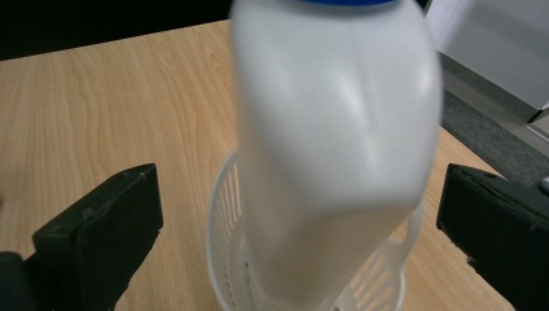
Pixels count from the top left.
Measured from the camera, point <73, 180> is 276 mm away.
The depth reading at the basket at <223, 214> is 164 mm.
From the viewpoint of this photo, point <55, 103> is 351 mm away.
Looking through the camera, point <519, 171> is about 1089 mm away.
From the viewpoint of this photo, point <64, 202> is 260 mm away.
